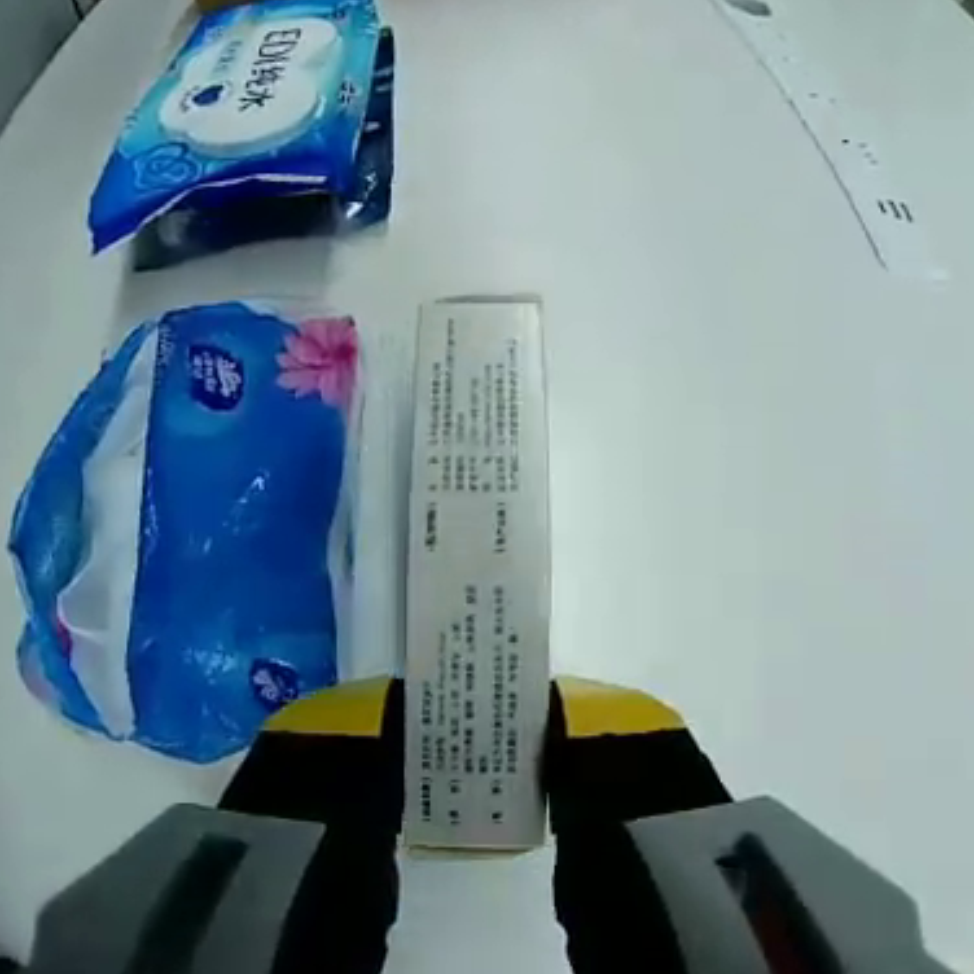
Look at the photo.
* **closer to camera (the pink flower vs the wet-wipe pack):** pink flower
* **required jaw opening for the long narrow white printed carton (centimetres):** 2.6
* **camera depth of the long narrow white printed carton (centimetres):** 9.8
